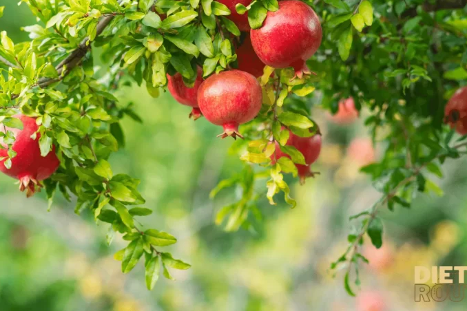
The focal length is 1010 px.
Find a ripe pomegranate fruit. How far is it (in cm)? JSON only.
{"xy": [26, 157], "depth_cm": 124.3}
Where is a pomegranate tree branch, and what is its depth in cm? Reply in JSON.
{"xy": [107, 18], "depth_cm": 123.7}
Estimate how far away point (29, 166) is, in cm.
125.1
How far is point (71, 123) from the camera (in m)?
1.244
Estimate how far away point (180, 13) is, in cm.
121.4
